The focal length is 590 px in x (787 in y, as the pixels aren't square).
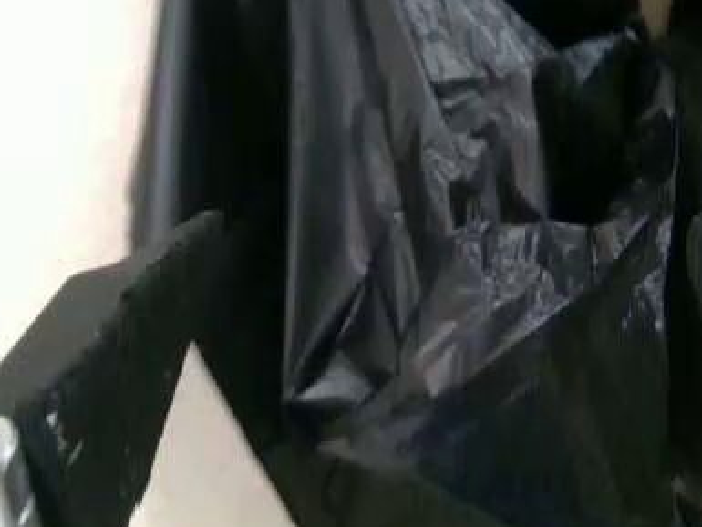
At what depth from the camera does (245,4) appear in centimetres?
23.5

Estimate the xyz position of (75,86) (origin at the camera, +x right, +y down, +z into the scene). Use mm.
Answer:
(-120, -58, 267)

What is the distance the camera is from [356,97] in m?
0.220

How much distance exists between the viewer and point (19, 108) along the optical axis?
261mm

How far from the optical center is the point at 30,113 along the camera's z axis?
0.263 m

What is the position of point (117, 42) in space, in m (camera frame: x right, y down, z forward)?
(-0.104, -0.074, 0.271)

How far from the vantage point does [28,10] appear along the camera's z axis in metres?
0.257

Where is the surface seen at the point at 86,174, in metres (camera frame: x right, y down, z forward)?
(-0.118, -0.030, 0.275)

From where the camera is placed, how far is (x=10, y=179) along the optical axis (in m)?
0.263

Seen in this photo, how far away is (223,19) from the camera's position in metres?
0.234

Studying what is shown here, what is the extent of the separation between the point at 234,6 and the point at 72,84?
8.4cm

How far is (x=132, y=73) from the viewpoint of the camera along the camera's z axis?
275 millimetres

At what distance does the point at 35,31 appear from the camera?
0.259 meters
